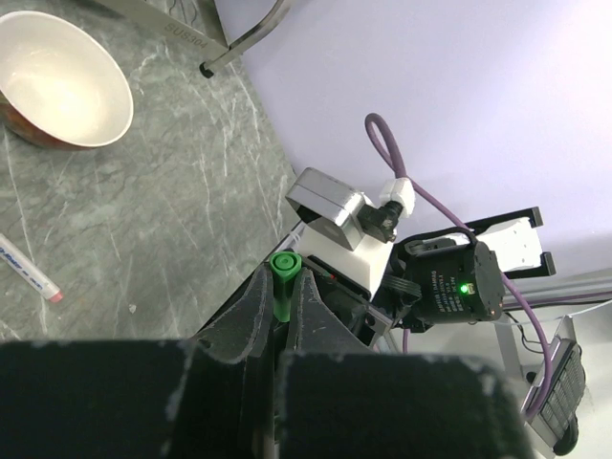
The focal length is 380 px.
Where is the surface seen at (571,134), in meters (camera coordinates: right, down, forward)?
(0.422, -0.155, 0.586)

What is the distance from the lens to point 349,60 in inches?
25.43

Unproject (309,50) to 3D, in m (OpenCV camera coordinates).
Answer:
(0.008, -0.323, 0.662)

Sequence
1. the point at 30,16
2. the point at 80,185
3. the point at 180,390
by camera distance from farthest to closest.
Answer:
the point at 80,185 > the point at 30,16 > the point at 180,390

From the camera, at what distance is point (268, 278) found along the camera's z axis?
126mm

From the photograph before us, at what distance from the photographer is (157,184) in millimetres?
443

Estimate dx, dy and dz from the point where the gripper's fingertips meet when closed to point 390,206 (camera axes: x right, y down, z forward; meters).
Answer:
(0.053, -0.032, 0.056)

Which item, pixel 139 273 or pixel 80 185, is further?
pixel 139 273

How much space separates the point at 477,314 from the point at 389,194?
10.9 cm

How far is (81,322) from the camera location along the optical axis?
33.6 centimetres

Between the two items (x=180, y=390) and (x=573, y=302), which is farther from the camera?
(x=573, y=302)

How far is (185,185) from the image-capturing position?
18.93 inches

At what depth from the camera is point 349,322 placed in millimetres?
203

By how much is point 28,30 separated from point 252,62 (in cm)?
44.5

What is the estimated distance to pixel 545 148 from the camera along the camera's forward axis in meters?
0.608

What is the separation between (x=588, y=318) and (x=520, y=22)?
60.9cm

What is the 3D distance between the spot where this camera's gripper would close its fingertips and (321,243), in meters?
0.093

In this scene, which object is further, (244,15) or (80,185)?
(244,15)

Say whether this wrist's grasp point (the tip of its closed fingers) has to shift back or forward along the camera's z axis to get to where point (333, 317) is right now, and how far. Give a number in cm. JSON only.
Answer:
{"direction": "back", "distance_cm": 5.6}

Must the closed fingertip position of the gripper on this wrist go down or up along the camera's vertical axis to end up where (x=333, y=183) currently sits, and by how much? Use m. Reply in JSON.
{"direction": "up", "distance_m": 0.044}

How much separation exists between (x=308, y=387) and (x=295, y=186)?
0.606ft

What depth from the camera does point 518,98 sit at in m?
0.586

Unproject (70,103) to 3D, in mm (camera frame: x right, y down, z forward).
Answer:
(-228, -125, 360)

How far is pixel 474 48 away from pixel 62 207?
60.1 cm

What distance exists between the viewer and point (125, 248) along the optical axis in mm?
389

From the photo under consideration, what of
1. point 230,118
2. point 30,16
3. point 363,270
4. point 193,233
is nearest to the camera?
point 363,270

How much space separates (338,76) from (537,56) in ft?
1.018
